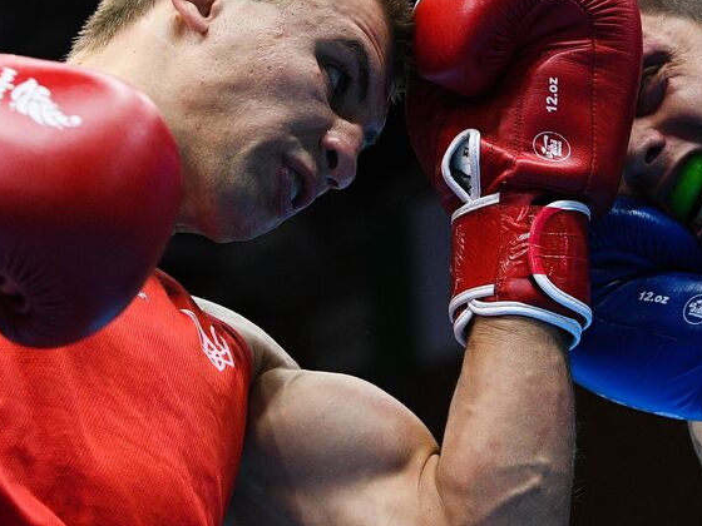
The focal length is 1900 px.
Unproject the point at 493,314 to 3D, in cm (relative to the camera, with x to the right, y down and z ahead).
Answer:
(19, 7, 254)

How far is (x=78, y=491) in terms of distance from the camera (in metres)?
2.17

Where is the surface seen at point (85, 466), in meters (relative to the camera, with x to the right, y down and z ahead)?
(-0.31, 0.23, 2.19)

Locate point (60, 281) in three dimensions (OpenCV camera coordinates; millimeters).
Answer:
(-281, 18, 1839)

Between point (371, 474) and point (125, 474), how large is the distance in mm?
554

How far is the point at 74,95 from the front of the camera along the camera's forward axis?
186 centimetres

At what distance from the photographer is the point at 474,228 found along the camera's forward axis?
8.56ft

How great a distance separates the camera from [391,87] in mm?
2775

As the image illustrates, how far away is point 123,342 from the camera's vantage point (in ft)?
7.74

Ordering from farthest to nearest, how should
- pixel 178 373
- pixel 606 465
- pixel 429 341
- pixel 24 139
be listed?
pixel 429 341
pixel 606 465
pixel 178 373
pixel 24 139

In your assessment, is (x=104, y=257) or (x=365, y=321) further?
(x=365, y=321)

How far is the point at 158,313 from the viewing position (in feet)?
8.08

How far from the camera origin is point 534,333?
2531mm

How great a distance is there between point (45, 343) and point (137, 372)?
17.7 inches

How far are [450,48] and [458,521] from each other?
65cm

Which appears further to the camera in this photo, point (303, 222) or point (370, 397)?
point (303, 222)

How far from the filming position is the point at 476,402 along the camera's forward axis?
2547 mm

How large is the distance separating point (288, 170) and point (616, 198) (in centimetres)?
48

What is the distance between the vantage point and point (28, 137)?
5.95ft

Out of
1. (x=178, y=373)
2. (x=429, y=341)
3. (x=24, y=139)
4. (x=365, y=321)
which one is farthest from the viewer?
(x=365, y=321)

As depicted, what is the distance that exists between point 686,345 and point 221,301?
8.58m

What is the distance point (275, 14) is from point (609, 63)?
0.47 meters

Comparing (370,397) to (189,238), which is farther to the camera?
(189,238)
